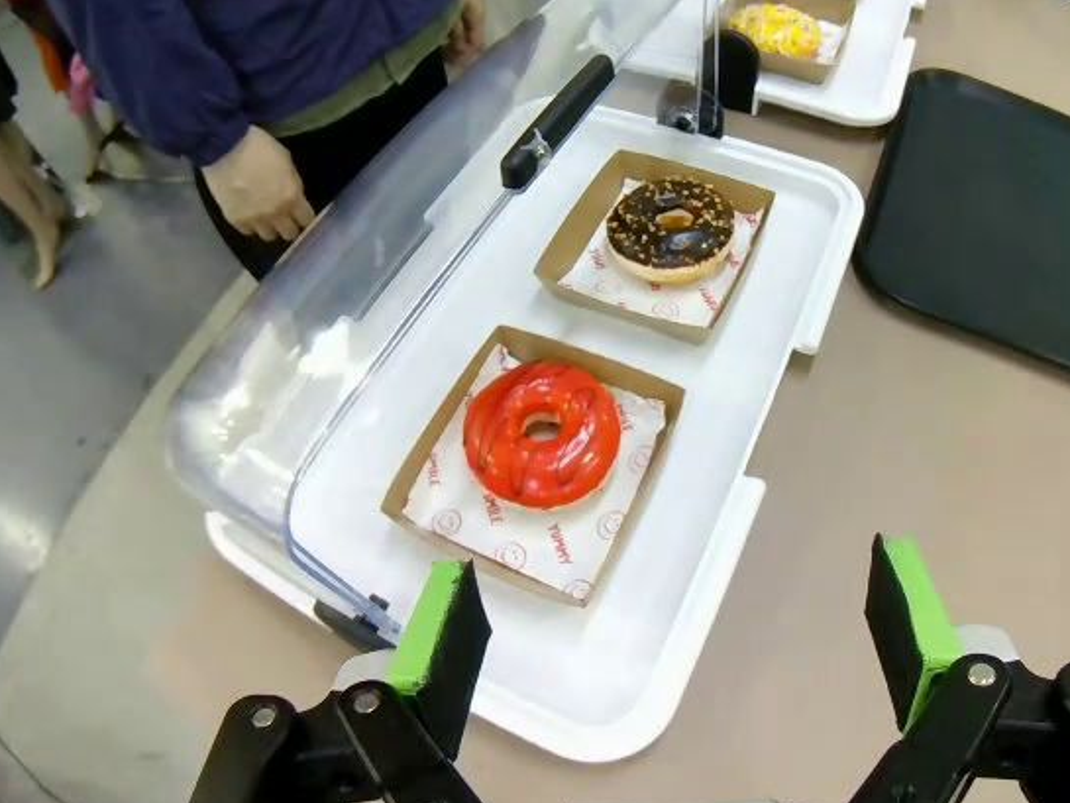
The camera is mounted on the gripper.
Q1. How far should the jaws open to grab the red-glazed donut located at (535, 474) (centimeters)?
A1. About 9.1 cm, judging by the image.

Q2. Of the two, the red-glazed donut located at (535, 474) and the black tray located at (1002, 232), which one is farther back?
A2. The black tray is further away.

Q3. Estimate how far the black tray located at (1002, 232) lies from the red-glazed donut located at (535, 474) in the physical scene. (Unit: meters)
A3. My estimate is 0.431 m.

